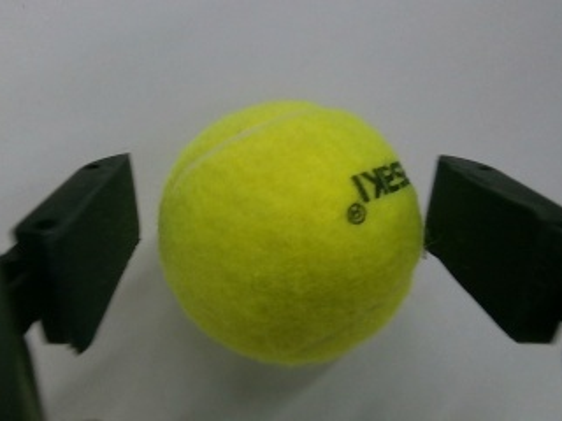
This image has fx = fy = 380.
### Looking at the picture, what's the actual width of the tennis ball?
51 millimeters

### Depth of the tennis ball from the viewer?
69 millimeters

